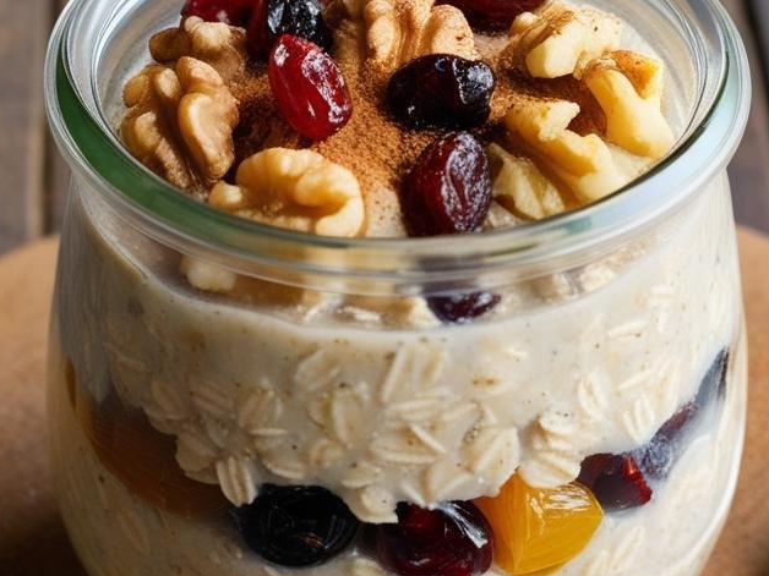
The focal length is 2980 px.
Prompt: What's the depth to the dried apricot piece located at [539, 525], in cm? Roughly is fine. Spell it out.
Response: thirty-three centimetres

